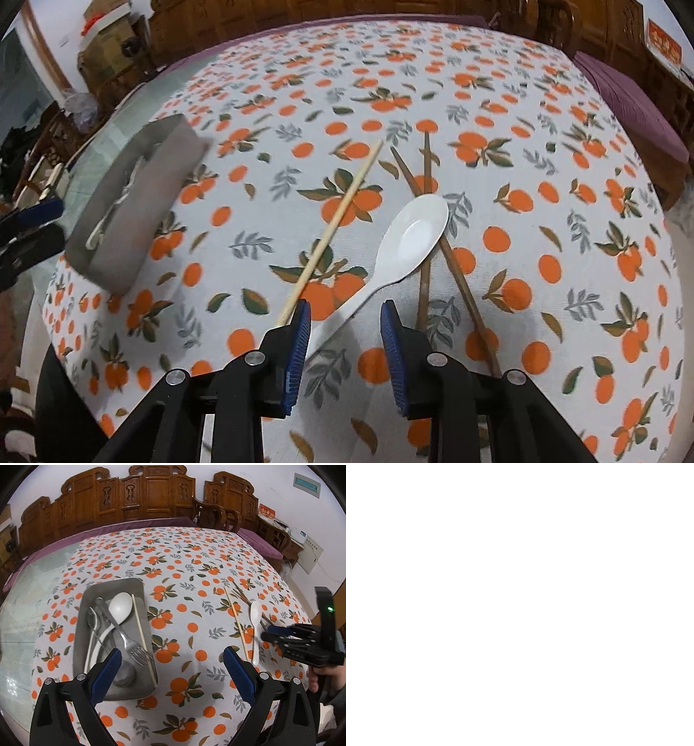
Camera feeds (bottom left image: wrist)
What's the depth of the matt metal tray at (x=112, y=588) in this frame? about 24.7 centimetres
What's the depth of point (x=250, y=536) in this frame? about 93.7 centimetres
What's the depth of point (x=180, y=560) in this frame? about 38.2 centimetres
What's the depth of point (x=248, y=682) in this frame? about 6.7 centimetres
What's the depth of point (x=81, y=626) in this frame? about 18.7 centimetres
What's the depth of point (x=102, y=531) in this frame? about 80.5 centimetres
